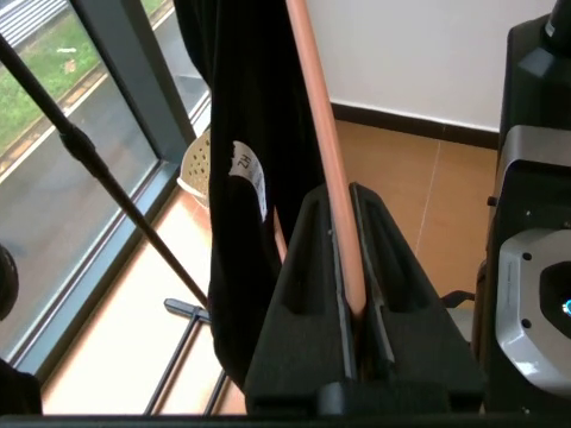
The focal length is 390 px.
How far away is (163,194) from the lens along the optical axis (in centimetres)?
154.3

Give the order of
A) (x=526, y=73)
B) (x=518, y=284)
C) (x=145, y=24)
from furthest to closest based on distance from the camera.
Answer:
(x=145, y=24), (x=526, y=73), (x=518, y=284)

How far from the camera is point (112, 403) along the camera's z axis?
3.769 ft

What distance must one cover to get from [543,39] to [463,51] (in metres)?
0.879

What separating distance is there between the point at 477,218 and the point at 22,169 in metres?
1.444

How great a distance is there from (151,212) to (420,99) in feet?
3.633

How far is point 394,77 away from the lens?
55.35 inches

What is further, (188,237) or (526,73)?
(188,237)

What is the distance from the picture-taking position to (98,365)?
3.999 feet

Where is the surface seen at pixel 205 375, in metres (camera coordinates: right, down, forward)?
(-0.236, 0.477, 1.157)

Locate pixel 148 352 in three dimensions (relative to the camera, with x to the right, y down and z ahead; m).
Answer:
(-0.424, 0.430, 1.223)

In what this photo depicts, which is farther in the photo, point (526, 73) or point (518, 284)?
point (526, 73)

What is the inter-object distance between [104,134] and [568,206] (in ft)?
4.397

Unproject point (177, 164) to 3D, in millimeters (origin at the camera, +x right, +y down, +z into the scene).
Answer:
(-427, -198, 1573)

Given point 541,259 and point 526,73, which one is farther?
point 526,73

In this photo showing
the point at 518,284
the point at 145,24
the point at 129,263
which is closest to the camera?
the point at 518,284

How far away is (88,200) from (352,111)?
3.470 ft

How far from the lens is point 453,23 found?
116.1 centimetres

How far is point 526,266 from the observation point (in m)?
0.321

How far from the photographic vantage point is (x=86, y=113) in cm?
124.3

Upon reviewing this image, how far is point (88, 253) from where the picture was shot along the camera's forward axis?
1386mm

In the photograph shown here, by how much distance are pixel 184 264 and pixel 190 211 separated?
235 mm

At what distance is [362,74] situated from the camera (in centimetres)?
144.8
